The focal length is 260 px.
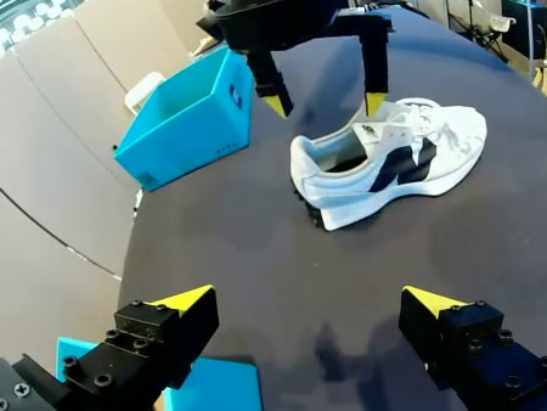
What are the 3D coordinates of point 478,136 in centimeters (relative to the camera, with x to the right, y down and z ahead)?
(26.4, -8.9, 24.8)

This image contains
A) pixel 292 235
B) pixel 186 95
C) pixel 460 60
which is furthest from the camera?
pixel 186 95

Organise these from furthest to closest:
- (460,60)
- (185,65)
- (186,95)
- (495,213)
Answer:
(185,65) → (186,95) → (460,60) → (495,213)

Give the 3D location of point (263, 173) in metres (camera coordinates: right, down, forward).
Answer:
(-0.019, -0.057, 0.458)

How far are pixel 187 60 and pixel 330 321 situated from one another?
2.874m

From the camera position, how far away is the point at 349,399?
20.7 cm

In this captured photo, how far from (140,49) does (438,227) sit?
2753mm

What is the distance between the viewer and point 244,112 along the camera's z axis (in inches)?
22.40

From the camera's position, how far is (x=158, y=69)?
2.177m

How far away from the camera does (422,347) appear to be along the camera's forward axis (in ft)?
0.237

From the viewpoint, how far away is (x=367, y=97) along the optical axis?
205 millimetres

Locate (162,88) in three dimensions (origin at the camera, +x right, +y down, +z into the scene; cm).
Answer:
(-38.7, -38.3, 74.5)

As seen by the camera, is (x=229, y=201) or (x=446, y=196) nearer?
(x=446, y=196)

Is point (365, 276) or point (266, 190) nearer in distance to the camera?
point (365, 276)

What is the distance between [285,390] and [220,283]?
179 millimetres

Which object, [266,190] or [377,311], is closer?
[377,311]

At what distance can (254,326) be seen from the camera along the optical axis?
1.000 ft

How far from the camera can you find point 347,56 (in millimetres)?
595

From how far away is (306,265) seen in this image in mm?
322

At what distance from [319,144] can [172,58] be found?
2647mm

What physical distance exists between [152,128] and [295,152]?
573 millimetres

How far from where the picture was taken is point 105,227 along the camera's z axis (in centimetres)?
157.9

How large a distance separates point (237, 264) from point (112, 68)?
8.440 feet
